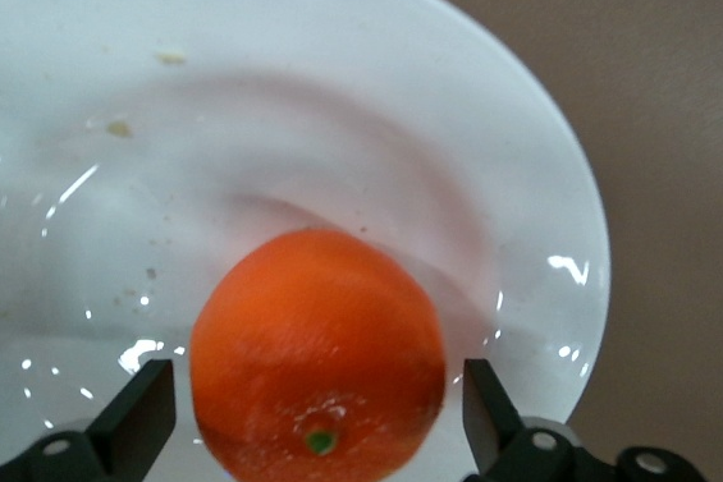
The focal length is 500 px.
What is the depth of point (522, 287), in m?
0.153
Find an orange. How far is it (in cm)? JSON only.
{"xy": [319, 362], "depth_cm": 12.2}
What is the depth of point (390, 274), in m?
0.140
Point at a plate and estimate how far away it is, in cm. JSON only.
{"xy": [163, 100], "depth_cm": 14.0}
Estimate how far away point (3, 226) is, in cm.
15.1
